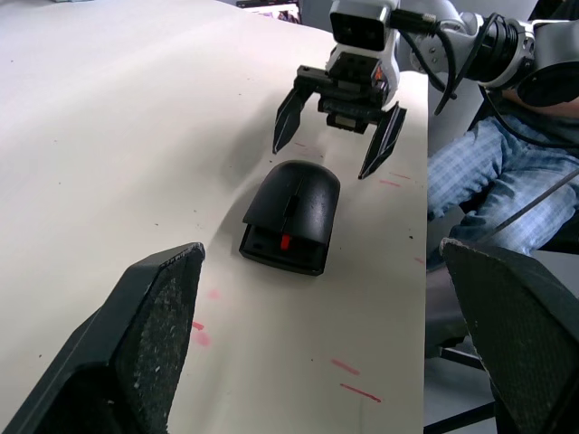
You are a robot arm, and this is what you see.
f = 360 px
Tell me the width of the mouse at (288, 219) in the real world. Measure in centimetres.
5.7 centimetres

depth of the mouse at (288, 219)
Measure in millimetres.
229 millimetres

